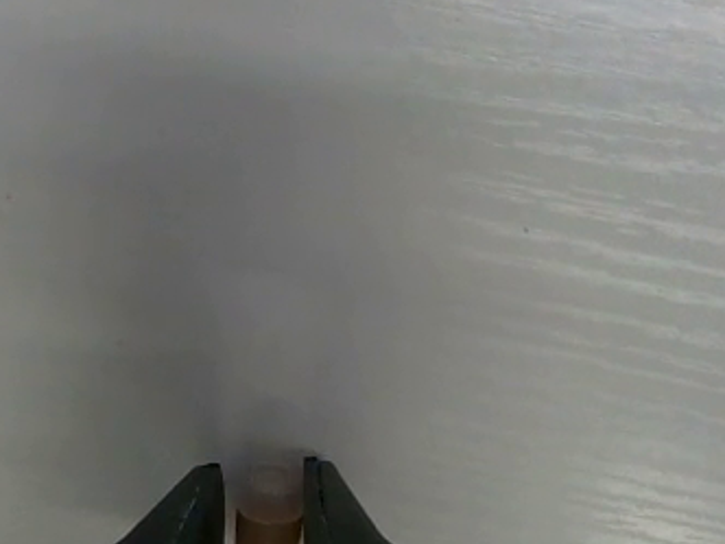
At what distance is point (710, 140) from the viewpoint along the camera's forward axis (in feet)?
0.436

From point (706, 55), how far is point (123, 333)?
98 mm

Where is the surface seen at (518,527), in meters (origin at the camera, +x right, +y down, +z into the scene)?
(0.027, 0.044, 0.147)

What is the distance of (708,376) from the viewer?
0.461ft

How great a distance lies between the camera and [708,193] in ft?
0.441

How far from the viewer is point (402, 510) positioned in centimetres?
14.7

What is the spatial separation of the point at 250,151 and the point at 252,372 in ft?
0.117

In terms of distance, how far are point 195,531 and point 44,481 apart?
0.173ft

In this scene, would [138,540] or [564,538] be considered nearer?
[138,540]

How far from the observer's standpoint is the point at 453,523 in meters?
0.147

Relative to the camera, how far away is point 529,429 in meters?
0.143

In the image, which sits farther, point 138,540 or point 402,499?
point 402,499

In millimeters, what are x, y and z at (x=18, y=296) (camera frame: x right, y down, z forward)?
(-57, 4, 140)

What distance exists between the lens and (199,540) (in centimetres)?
10.3

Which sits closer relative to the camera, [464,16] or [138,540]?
[138,540]

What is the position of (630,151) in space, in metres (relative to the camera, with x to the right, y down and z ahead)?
(0.039, -0.017, 0.133)

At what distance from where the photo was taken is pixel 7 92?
0.133 meters

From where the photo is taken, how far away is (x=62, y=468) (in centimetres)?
14.7

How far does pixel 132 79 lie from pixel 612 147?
73 mm

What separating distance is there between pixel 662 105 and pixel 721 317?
34mm

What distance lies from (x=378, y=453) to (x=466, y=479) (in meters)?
0.015
